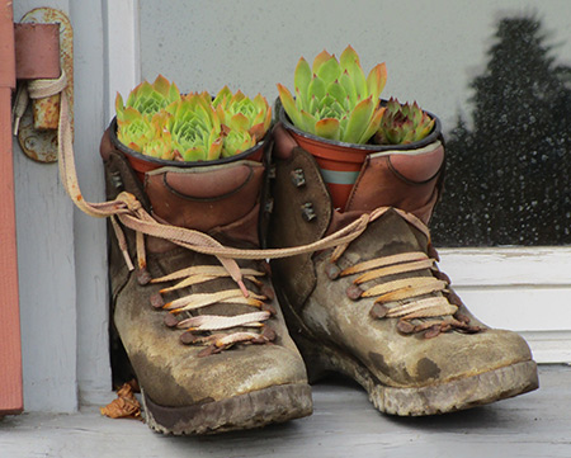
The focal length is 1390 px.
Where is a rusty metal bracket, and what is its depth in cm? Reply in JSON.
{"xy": [43, 69], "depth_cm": 98.9}
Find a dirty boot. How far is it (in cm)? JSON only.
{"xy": [201, 303], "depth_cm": 97.8}
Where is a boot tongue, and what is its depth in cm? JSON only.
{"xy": [208, 198], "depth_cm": 98.5}
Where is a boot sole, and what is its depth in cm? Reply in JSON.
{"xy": [426, 393], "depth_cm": 94.9}
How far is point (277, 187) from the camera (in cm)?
105.9
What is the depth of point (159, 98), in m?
1.040
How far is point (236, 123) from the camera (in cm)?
100.0
